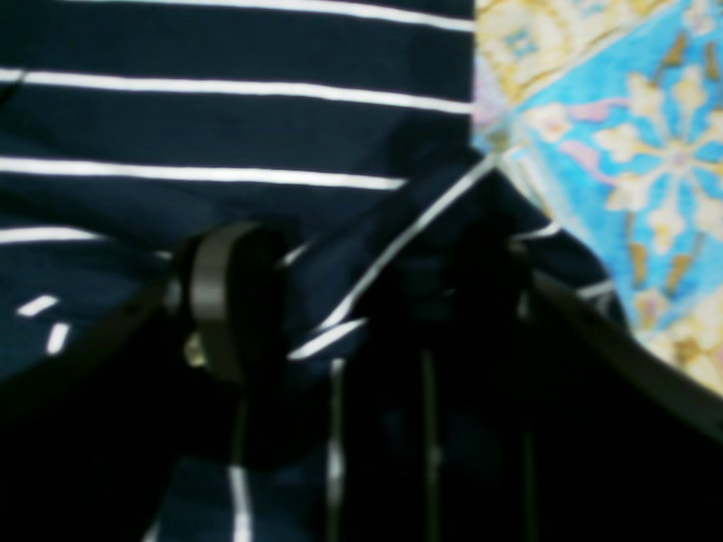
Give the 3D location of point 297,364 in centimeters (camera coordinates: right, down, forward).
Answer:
(-1.6, 2.4, 10.4)

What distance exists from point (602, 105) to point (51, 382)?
0.543 ft

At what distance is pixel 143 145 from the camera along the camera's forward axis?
0.371ft

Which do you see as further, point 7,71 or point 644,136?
point 644,136

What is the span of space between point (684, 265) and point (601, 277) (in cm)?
3.7

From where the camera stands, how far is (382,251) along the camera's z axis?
0.347 ft

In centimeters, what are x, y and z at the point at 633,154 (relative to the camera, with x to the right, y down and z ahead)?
(9.1, -3.9, 14.0)

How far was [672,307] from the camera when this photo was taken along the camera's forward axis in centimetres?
14.1

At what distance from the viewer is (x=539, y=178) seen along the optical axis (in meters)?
0.135

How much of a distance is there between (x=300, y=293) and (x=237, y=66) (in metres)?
0.073

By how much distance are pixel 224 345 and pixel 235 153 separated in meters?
0.061

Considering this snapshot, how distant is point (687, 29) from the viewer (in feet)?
0.472

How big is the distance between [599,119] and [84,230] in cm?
15.9

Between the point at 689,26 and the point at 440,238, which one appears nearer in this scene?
the point at 440,238

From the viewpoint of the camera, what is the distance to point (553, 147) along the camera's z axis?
0.136 m

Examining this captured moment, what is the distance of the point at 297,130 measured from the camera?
12.5cm

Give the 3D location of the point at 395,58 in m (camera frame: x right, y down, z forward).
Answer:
(0.011, -0.066, 0.128)

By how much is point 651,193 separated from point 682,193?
1.2 centimetres

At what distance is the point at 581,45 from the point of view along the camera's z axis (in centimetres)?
13.8

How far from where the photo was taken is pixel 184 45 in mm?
120
